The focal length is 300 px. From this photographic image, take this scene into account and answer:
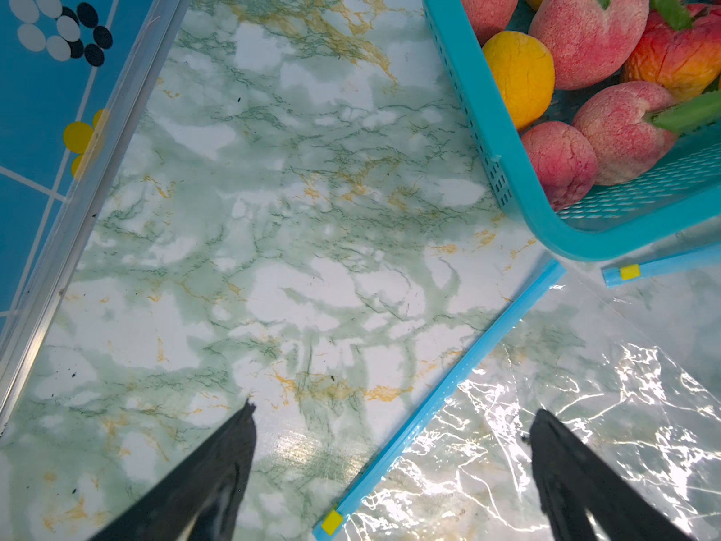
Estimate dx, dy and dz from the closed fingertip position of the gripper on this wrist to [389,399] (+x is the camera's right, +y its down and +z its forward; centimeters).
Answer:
(1.5, 4.8, 14.3)

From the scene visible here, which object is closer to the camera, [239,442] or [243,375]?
[239,442]

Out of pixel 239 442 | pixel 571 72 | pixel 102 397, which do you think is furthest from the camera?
pixel 102 397

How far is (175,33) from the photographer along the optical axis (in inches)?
10.84

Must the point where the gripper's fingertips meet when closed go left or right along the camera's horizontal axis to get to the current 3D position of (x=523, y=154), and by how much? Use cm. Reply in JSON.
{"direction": "right", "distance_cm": 7.3}

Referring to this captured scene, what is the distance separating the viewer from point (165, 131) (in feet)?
0.885

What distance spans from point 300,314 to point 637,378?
0.900 ft

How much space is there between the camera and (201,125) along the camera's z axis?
26.7 centimetres

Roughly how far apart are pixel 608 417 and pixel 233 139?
373 mm

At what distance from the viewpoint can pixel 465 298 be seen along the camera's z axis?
241 millimetres

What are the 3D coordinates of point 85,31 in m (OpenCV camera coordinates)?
(-0.225, -0.185, 0.263)

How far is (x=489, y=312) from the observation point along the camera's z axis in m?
0.239

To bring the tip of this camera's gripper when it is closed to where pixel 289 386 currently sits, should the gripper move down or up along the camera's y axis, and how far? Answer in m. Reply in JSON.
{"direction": "down", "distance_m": 0.039}

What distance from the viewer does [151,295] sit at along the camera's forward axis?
0.262 metres

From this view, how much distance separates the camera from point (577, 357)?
0.759 ft

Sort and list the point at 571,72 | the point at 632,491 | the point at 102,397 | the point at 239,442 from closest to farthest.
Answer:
the point at 632,491
the point at 239,442
the point at 571,72
the point at 102,397

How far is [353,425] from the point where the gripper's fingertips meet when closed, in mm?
160

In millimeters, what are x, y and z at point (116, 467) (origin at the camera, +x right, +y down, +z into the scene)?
(-182, 139, 255)

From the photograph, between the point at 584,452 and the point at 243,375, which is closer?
the point at 584,452

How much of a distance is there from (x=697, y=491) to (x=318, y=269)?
13.26 inches

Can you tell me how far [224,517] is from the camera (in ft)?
0.286

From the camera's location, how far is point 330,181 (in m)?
0.254

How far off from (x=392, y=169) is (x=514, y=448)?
23.0 centimetres

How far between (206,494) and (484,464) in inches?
8.72

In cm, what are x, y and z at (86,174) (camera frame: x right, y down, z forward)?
(-23.4, -7.8, 28.1)

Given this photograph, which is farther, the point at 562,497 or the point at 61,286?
the point at 61,286

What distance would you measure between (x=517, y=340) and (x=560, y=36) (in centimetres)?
21.0
